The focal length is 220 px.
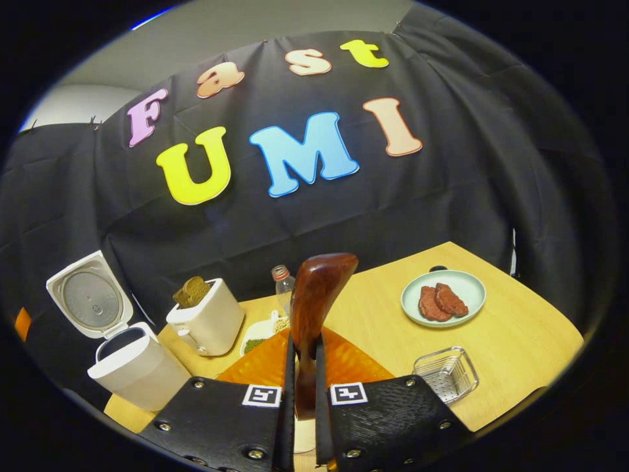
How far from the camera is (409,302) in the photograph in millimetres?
423

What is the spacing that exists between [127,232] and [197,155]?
0.554 metres

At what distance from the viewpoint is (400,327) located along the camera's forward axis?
1.250 feet

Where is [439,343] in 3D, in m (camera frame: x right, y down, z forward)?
(0.236, 0.224, 0.291)

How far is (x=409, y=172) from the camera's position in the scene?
708 millimetres

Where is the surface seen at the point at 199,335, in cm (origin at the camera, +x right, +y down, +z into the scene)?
(-27.5, 27.3, 40.0)

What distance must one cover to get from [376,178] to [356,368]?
0.737m

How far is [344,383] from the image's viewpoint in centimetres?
7.2

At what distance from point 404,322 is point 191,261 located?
0.830 metres

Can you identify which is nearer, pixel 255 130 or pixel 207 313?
pixel 207 313

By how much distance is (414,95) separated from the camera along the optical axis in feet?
2.074

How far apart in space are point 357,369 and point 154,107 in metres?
1.183

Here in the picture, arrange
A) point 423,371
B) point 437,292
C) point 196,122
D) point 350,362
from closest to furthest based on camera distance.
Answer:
point 350,362
point 423,371
point 437,292
point 196,122

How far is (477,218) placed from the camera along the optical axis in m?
0.675

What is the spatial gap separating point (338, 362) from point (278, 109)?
2.824 ft

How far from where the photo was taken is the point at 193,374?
364 millimetres

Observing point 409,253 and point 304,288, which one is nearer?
point 304,288

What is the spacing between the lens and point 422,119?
657mm

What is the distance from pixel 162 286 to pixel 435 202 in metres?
1.294

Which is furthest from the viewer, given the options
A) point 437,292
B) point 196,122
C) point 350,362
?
point 196,122

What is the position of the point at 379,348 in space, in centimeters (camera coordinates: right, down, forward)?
(13.3, 25.1, 34.9)

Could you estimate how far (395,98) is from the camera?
2.121 feet
